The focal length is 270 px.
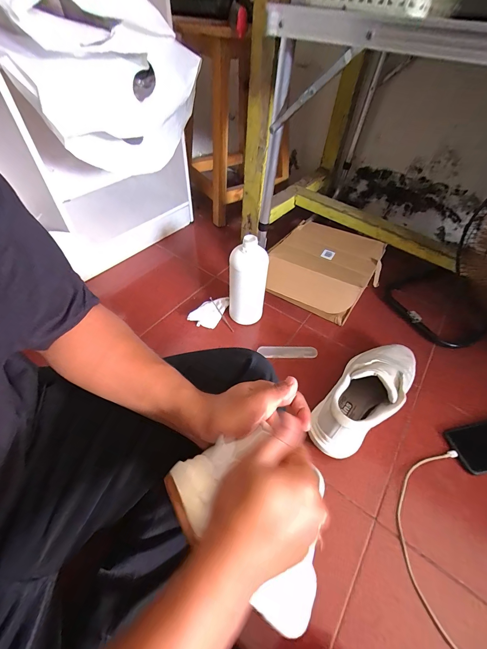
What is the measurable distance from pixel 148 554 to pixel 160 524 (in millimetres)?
28

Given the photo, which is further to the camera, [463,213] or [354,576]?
[463,213]

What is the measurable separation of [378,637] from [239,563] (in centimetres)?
37.3

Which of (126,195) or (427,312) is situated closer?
(427,312)

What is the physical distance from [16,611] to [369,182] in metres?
1.27

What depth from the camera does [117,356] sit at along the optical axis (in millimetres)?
310

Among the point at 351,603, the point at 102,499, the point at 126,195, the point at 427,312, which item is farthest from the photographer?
the point at 126,195

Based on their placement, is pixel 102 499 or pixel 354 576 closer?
pixel 102 499

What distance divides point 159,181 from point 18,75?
1.606ft

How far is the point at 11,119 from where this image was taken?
49.7 cm

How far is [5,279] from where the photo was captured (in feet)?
0.74

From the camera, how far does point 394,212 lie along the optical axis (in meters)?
1.00

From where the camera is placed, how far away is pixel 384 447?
52.6 centimetres

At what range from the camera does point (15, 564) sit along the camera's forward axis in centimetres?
27.0

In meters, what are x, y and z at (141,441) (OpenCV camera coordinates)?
(-0.130, 0.150, 0.349)

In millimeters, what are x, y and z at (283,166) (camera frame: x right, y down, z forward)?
(147, -580, 1003)

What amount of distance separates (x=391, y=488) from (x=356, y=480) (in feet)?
0.21

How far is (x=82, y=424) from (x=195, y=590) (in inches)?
9.45

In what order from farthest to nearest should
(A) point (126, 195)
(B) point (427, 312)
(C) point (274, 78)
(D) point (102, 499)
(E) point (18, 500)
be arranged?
(A) point (126, 195)
(B) point (427, 312)
(C) point (274, 78)
(D) point (102, 499)
(E) point (18, 500)

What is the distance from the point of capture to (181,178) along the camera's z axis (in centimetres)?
92.1

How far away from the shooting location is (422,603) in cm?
39.1

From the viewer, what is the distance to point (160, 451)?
34.8 centimetres

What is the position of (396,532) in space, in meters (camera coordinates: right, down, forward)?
(0.249, 0.337, 0.445)
